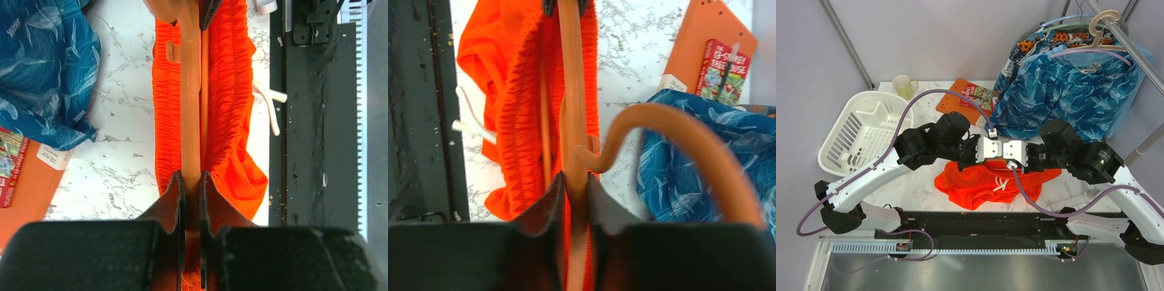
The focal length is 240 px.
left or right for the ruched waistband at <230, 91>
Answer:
right
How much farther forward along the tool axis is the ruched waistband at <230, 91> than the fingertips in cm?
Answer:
7.5
